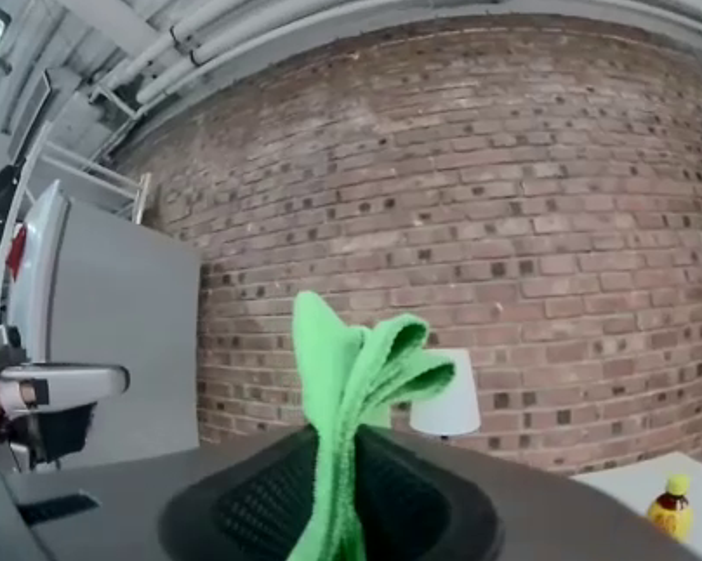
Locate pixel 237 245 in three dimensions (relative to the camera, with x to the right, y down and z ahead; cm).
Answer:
(-43.6, -13.7, 95.6)

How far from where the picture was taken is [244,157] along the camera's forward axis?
104.8cm

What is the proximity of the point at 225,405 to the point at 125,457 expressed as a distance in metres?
0.384

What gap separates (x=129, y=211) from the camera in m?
1.146

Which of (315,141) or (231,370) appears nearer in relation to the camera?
(231,370)

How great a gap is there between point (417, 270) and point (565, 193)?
1.725 ft

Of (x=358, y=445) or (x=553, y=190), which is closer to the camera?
(x=358, y=445)

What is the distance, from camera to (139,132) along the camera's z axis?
1.480 metres

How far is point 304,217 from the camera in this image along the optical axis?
888mm

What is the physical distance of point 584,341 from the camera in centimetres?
57.4

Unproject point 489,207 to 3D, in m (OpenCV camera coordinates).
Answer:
(0.409, -0.219, 0.720)

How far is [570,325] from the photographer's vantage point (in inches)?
23.39

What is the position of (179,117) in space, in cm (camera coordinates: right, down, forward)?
(-107.3, -105.2, 134.2)

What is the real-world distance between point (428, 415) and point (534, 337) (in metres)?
0.375

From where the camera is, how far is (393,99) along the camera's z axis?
894mm

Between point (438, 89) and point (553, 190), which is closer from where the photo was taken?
point (553, 190)

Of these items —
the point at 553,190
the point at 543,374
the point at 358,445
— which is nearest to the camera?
the point at 358,445

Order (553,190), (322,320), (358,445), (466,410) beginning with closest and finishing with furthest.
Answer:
(358,445), (322,320), (466,410), (553,190)

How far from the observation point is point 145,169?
4.397 ft

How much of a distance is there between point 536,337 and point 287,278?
0.768m

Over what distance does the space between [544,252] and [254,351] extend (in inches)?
37.72

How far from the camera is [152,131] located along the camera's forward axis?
56.50 inches

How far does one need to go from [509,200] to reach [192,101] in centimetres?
184.9
